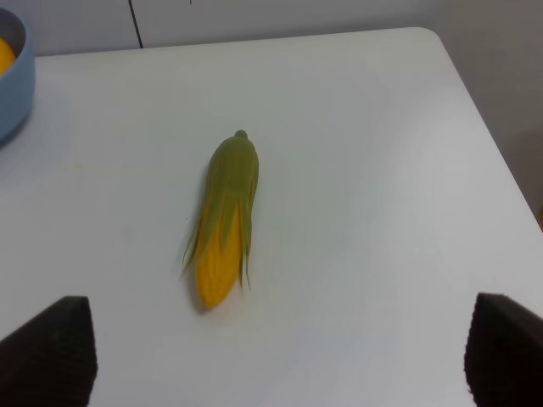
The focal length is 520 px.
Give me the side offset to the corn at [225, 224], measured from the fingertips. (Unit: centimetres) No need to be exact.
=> 3 cm left
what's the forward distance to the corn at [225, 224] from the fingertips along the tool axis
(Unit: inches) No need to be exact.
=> 12 in
